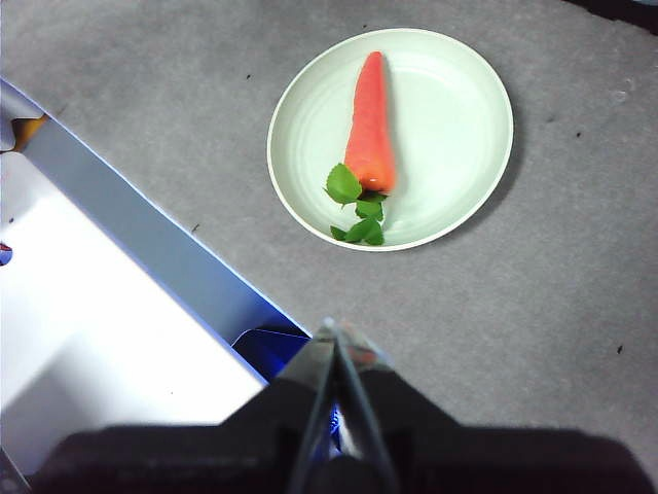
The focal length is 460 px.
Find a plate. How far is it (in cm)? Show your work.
Location: (442, 114)
Endpoints: (287, 208), (494, 70)
Size in pixels = √((494 - 287)² + (208 - 70)²) = 249 px
Actual size ≈ 19.8 cm
Distance = focal length · actual size / size in pixels = 460 · 19.8 / 249 = 36.6 cm
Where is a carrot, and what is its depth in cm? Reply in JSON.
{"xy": [369, 117], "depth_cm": 37.3}
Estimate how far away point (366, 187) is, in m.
0.352
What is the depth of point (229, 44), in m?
0.471
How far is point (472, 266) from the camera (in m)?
0.357
